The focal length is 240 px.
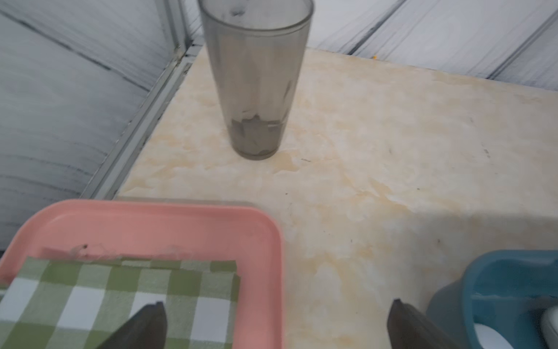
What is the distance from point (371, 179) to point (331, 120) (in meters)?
0.087

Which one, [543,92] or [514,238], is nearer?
[514,238]

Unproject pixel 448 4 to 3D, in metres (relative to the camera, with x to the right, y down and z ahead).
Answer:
(0.236, -0.222, 0.348)

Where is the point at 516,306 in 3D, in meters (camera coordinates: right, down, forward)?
(0.199, 0.103, 0.216)

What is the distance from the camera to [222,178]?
25.0 centimetres

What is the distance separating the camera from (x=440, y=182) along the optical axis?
28.0 centimetres

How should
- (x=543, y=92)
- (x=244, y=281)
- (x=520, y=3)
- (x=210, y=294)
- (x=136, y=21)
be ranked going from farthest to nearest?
(x=543, y=92) > (x=520, y=3) > (x=136, y=21) > (x=244, y=281) > (x=210, y=294)

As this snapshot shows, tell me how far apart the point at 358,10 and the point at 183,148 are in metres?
0.313

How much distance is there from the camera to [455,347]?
0.072 metres

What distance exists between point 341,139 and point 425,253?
13.8 centimetres

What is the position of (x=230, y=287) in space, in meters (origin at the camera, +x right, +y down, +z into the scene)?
(-0.037, 0.079, 0.182)

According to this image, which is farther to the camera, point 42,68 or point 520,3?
point 520,3

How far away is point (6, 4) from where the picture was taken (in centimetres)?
18.5

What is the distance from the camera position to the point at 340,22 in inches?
14.65

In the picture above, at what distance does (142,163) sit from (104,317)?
136 millimetres

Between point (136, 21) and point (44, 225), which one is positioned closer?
point (44, 225)

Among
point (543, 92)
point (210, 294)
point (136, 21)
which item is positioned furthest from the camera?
point (543, 92)

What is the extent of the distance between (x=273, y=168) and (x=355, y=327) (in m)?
0.150

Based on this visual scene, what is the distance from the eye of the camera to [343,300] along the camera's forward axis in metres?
0.204

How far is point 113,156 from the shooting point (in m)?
0.284

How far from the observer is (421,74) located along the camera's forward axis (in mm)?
387

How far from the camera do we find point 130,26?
304 millimetres

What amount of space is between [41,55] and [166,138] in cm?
12.7
